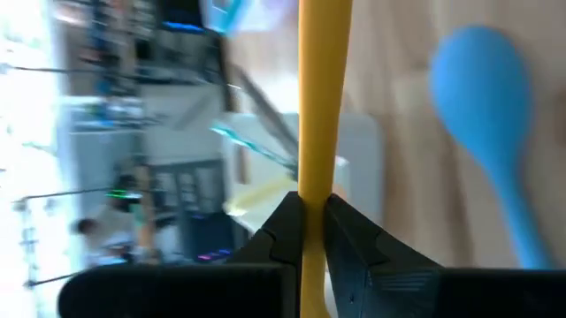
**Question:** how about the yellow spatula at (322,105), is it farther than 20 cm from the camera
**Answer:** no

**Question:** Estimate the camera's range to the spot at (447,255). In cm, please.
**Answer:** 22.0 cm

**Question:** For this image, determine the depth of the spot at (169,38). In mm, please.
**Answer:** 3348 mm

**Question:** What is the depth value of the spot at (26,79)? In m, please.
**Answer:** 2.986 m

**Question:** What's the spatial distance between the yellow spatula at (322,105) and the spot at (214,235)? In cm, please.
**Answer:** 298.6 cm

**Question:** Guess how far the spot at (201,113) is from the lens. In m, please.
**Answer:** 3.738 m

